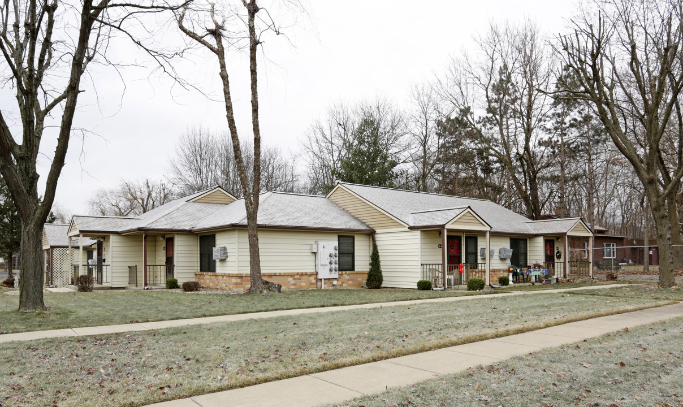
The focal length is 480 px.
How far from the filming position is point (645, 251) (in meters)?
30.5

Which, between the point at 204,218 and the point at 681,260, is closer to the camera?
the point at 204,218

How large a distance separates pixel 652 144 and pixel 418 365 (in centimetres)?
1715

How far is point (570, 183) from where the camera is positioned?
38438 mm

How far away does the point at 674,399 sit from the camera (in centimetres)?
454

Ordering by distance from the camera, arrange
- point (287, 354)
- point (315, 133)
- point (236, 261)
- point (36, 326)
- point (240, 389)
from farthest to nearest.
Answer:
point (315, 133) → point (236, 261) → point (36, 326) → point (287, 354) → point (240, 389)

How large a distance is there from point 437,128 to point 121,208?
3895cm

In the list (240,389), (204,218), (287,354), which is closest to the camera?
(240,389)

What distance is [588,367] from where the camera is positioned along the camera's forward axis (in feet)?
18.9

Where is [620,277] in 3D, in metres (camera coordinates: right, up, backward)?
(15.24, -4.03, -26.47)

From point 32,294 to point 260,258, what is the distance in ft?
28.3

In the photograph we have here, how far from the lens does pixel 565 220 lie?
25.5 metres

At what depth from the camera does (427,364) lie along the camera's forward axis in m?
6.08

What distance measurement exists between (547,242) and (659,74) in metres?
10.6

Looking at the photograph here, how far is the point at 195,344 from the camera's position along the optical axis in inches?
290

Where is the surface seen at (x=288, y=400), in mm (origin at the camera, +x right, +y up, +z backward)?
(-514, -1916, -4711)

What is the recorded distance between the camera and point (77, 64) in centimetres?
1138

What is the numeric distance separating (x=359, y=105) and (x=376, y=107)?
1.48 metres

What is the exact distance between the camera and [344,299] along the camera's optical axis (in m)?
14.5

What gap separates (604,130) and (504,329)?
29.3 m

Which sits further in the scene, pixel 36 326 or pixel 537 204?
pixel 537 204

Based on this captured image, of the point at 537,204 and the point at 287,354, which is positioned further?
the point at 537,204

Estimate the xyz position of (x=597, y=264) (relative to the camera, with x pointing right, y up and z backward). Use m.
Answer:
(18.43, -4.42, -34.91)
